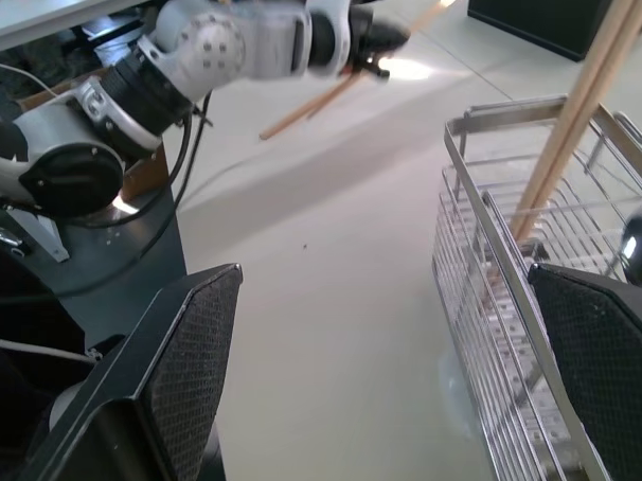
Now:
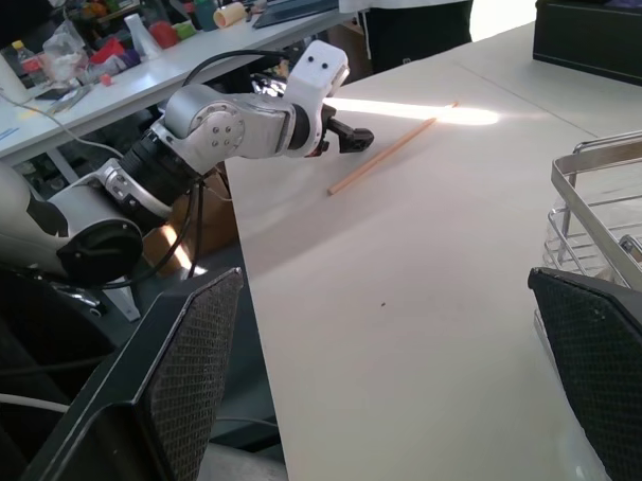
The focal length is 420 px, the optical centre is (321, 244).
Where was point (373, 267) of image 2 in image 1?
[298, 211]
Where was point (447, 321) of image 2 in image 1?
[361, 262]
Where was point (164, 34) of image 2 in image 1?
out of view
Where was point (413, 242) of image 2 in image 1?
[337, 189]
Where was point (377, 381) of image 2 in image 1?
[295, 314]
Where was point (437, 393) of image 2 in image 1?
[345, 324]
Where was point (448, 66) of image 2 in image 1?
[388, 14]
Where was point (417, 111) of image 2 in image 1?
hidden
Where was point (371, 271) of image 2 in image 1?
[296, 215]
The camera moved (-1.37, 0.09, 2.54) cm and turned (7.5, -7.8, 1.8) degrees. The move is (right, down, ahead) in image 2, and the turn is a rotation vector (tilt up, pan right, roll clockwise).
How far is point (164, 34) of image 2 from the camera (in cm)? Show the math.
Match in image 1: out of view, so can't triangulate
Estimated depth ≈ 132.7 cm
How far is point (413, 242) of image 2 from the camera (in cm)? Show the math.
Match in image 1: (337, 189)
Lens distortion: small
Corrected for the turn = (337, 189) rotated by (-7.5, 7.8, -1.8) degrees = (394, 243)
Shift in x = 394 − 413 = -19 px
Pixels from centre = 394 − 321 = 73 px
Depth = (focal length × move right − pixels from centre × move ahead) ÷ shift = (420 × (-1.37) − 73 × 2.54) ÷ (-19) = (-575.4 − 185.42) ÷ (-19) = -760.82 ÷ (-19) = 40.0 cm
